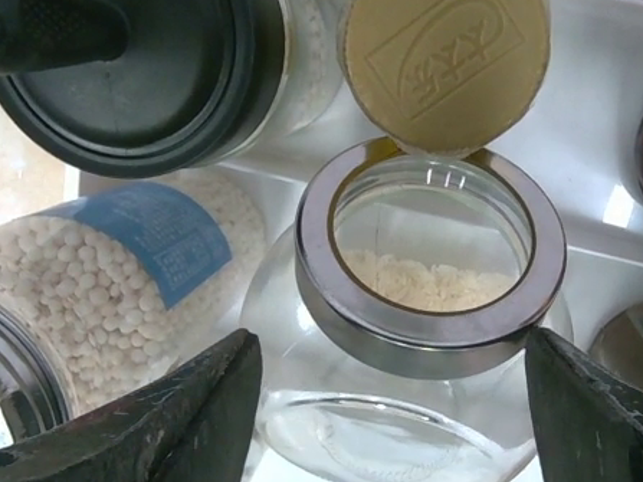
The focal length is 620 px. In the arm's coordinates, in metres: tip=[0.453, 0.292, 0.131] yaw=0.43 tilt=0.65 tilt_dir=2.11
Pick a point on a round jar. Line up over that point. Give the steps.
Round jar: at (406, 284)
Going straight down, the gripper lands at: (392, 338)
Error right in the image ≈ 0.004 m
Error up in the image ≈ 0.013 m
Image right, in the arm's axes = (cos(yaw), sin(yaw)) = (cos(0.43), sin(0.43)) = (0.909, 0.417)
Image up, in the arm's axes = (-sin(yaw), cos(yaw)) = (-0.417, 0.909)
Move = error right × image right + error up × image up = 0.004 × (0.909, 0.417) + 0.013 × (-0.417, 0.909) = (-0.002, 0.013) m
New position = tip + move = (0.453, 0.292) + (-0.002, 0.013) = (0.451, 0.305) m
Length of the move = √((-0.002)² + 0.013²) = 0.013 m
Lined up to begin with (within 0.02 m)? 0.013 < 0.02, so yes
